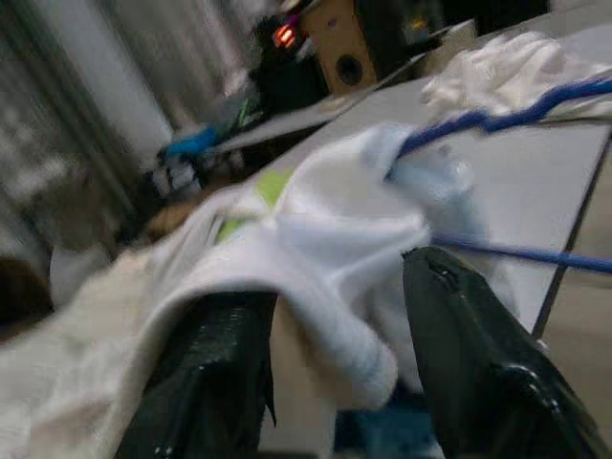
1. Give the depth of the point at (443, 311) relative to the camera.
74 millimetres
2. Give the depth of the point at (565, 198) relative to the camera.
385 millimetres
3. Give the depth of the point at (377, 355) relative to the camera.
95 millimetres
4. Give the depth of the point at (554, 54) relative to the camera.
601 millimetres
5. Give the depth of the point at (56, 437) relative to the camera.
264 millimetres
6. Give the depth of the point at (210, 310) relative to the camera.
65 millimetres
